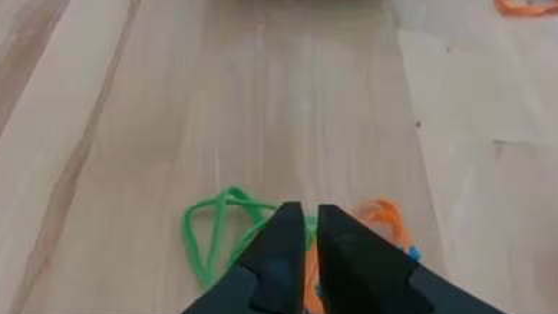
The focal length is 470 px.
I'd like to know how much farther the surface at (85, 187) is than the surface at (370, 278) from where the camera is. A rough figure will do. Reply in plain English.
Answer:
The surface at (85, 187) is farther from the camera than the surface at (370, 278) by 0.16 metres.
Please report the distance between the lens and the surface at (279, 258). A rough figure will do. Reply in plain English.
Answer:
The surface at (279, 258) is at a depth of 0.08 metres.
Please tell me the depth of the surface at (267, 300) as seen from the camera. A rough figure will do. Reply in plain English.
Answer:
The surface at (267, 300) is at a depth of 0.06 metres.
Let me know the depth of the surface at (311, 125). A rough figure will do. Reply in plain English.
Answer:
The camera is separated from the surface at (311, 125) by 0.27 metres.
